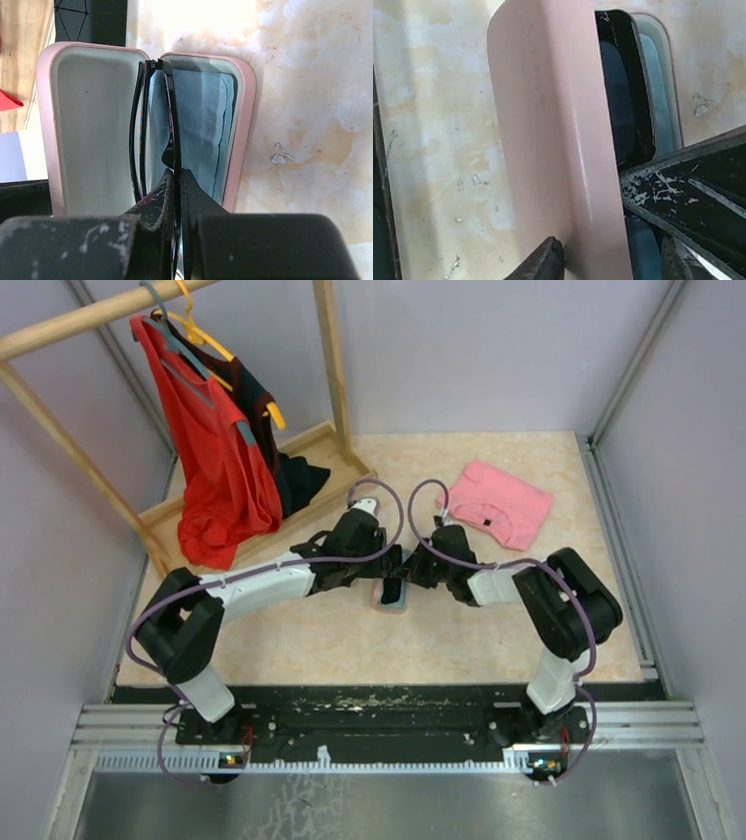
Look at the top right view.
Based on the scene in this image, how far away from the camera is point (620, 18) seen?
18.5 centimetres

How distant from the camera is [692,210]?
0.575 ft

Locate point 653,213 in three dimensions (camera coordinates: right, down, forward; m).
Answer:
(0.038, 0.030, 0.187)

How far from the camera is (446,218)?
20.8 centimetres

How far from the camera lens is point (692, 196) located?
0.175 m

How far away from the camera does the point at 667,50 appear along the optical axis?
8.83 inches

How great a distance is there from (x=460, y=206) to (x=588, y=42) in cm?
10.7

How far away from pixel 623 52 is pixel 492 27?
0.050 m

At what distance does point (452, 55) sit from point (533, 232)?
84mm

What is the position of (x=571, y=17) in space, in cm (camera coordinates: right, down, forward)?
(0.4, -3.3, 13.3)

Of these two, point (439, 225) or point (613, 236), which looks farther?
point (439, 225)

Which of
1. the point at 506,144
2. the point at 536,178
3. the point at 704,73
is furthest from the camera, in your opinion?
the point at 704,73

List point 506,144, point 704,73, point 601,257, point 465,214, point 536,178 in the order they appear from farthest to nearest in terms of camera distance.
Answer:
point 704,73, point 465,214, point 506,144, point 536,178, point 601,257

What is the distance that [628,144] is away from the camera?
191mm

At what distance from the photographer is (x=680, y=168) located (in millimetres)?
176

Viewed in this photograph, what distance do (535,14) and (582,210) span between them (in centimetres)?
5.7

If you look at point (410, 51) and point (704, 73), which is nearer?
point (410, 51)

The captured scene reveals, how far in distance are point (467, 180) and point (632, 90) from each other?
0.082 meters

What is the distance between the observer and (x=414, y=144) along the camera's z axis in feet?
0.675

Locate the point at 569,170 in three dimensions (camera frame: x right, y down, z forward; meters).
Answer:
(0.003, 0.009, 0.133)

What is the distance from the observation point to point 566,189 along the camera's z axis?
5.37 inches

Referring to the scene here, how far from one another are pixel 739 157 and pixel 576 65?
7.0cm

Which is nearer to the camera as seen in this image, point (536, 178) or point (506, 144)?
point (536, 178)
